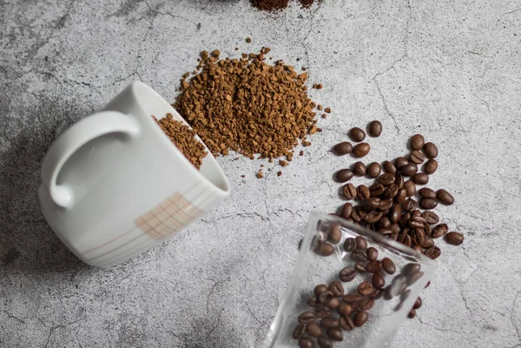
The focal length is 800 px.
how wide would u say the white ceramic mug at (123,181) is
7.4 centimetres
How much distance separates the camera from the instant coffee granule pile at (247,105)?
48.6 centimetres
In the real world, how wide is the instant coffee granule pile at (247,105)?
9.0 centimetres
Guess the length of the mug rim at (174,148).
7.8 centimetres
